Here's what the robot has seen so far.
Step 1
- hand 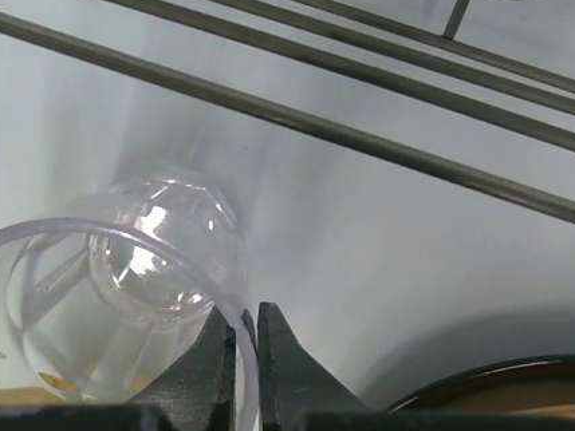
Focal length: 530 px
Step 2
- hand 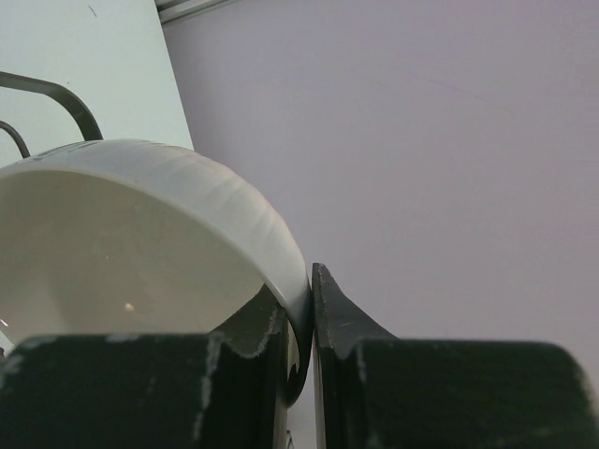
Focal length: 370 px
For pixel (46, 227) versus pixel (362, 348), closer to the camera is pixel (362, 348).
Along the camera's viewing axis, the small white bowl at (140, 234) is 152 mm out.
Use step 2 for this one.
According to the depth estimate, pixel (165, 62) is 490 mm from the camera.
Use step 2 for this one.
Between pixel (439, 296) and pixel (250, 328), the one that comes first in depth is pixel (250, 328).
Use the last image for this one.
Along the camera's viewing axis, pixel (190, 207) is 92 mm out.
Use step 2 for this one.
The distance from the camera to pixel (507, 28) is 473 mm.
